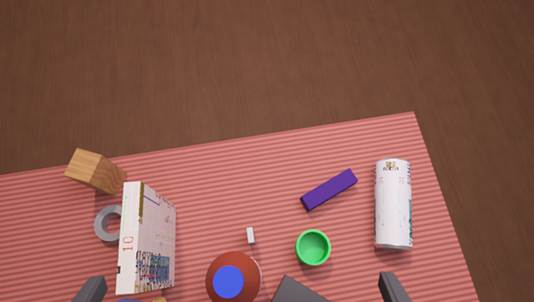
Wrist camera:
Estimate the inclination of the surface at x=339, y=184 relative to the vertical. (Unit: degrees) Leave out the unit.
90
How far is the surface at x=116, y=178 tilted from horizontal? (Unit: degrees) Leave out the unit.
90
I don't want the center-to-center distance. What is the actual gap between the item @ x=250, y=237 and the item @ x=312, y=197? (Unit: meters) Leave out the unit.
0.087
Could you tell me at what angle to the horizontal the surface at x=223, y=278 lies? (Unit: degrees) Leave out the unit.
0
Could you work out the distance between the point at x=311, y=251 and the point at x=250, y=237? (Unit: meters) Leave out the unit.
0.102
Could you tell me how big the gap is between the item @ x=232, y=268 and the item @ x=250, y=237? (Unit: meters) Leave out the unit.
0.015
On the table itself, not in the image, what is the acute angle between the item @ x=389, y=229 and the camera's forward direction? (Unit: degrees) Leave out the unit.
6
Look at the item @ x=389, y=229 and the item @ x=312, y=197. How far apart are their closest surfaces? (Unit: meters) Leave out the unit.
0.025
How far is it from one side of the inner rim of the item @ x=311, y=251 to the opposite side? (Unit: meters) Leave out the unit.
0.042
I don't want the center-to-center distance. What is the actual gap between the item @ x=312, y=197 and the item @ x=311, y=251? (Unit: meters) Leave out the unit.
0.031
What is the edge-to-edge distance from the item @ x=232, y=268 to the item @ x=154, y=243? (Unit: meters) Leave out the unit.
0.066
